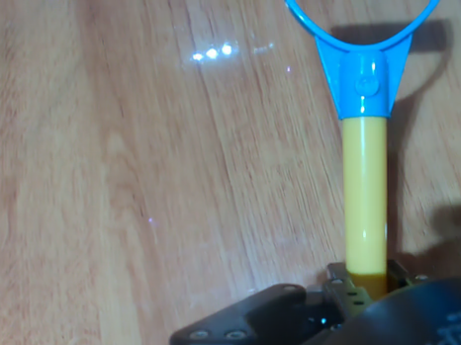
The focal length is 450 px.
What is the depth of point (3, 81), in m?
0.333
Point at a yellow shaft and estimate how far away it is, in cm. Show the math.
Position in the image: (362, 129)
Opposite edges: (344, 208), (386, 208)
Apparent size = 386 - 344 = 42 px
True size ≈ 1.6 cm
Depth = focal length * true size / apparent size = 450 * 1.6 / 42 = 17.1 cm
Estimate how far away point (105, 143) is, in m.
0.312
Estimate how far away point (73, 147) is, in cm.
31.4
